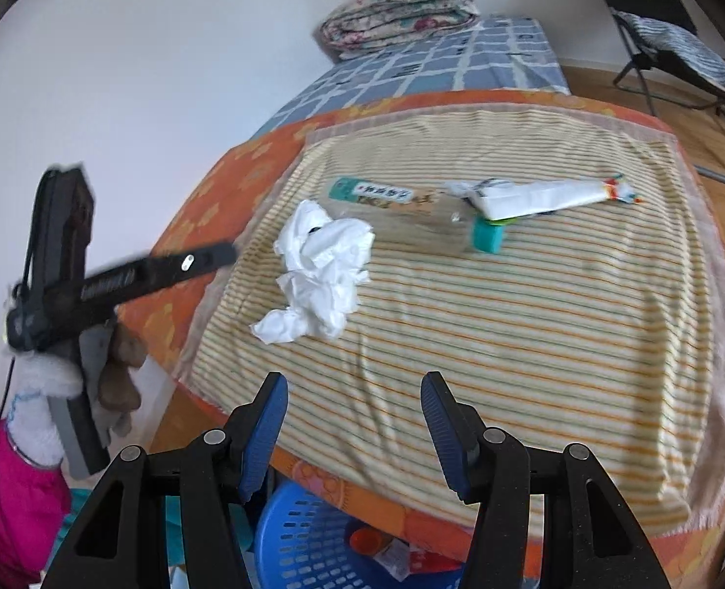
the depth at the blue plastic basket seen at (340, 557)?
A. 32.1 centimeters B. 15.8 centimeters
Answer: A
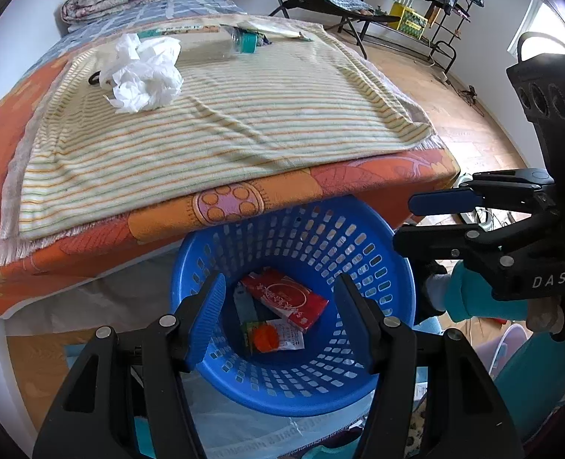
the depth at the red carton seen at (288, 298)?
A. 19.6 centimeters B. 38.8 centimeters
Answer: B
